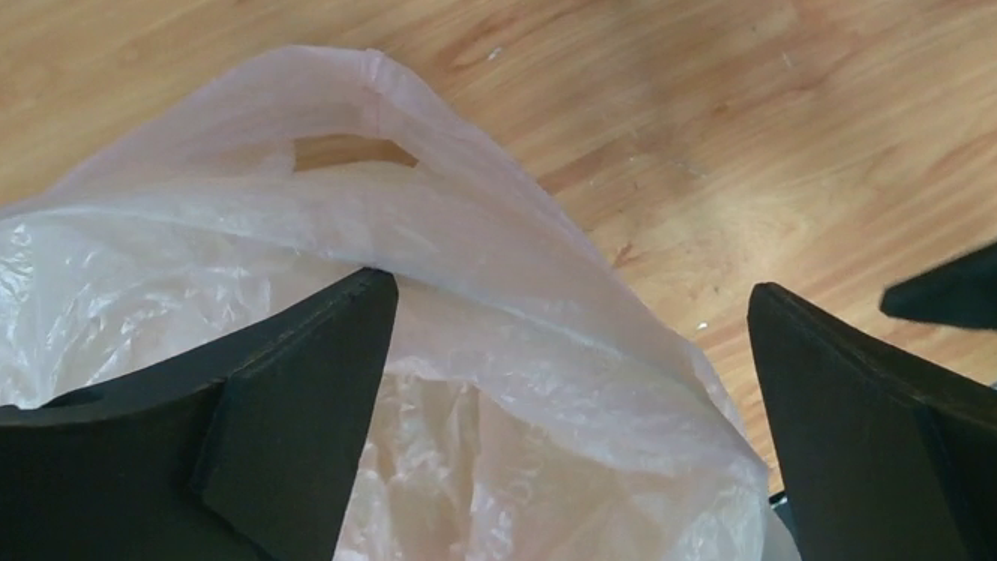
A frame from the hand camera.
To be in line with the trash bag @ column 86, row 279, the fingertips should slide nineteen centimetres left.
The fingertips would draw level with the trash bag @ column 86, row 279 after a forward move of five centimetres.
